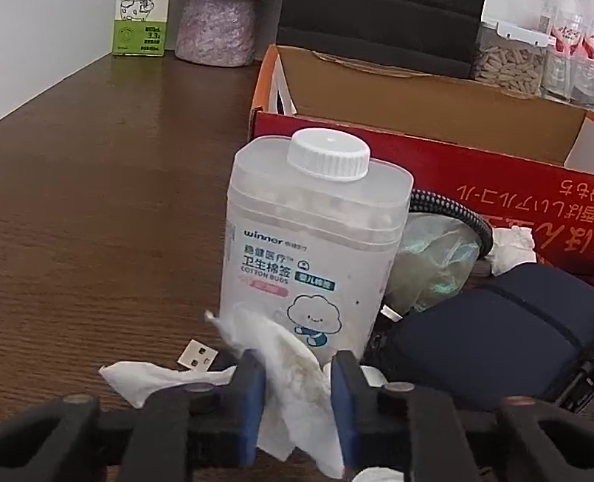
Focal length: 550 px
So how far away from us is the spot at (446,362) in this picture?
0.199 metres.

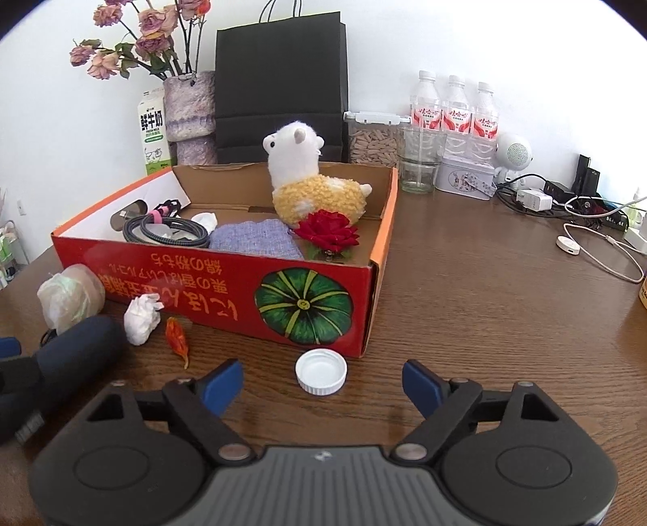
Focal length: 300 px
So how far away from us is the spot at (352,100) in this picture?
0.536 metres.

